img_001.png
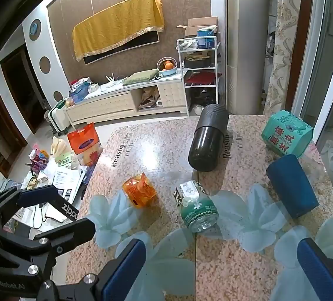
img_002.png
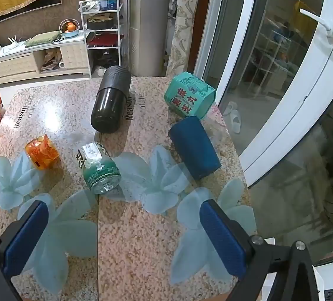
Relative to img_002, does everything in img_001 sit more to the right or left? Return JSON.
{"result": "right"}
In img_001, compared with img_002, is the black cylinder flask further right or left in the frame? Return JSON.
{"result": "right"}
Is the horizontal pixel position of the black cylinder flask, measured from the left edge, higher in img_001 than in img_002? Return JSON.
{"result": "yes"}
